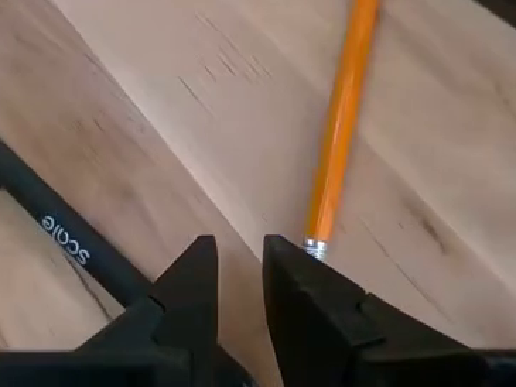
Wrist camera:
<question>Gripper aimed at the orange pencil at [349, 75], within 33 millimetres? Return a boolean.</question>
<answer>false</answer>
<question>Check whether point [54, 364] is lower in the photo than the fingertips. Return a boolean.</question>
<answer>True.</answer>
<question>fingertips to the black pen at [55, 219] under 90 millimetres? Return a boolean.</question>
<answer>true</answer>
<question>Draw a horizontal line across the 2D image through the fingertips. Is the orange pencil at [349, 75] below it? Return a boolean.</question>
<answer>False.</answer>
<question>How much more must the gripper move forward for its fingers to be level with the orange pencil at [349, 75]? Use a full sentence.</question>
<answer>Along the tool axis, the orange pencil at [349, 75] sits beyond the tool tip by 30 millimetres.</answer>
